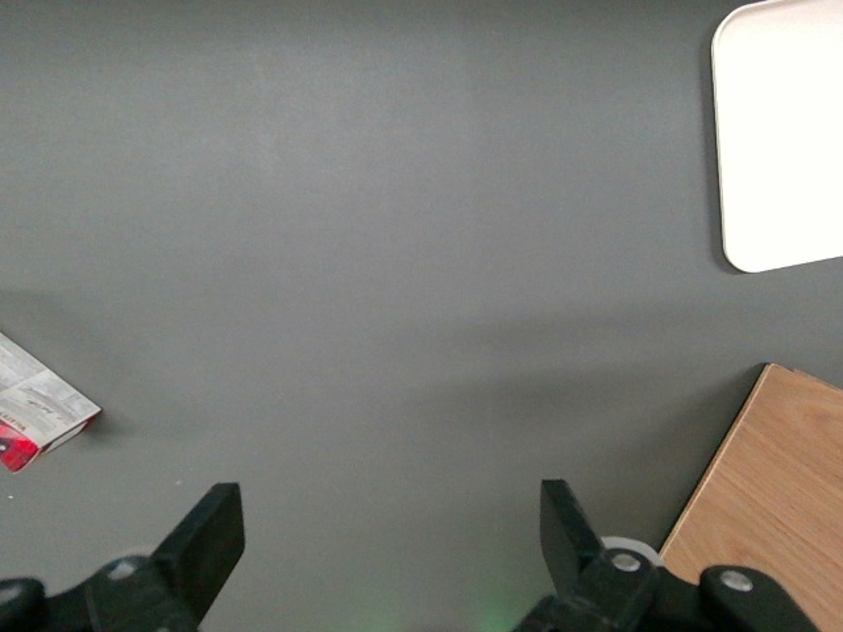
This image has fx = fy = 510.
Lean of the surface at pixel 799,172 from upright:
90 deg
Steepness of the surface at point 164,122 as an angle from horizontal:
0 deg
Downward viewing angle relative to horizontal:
77 deg
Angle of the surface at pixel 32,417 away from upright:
3 deg
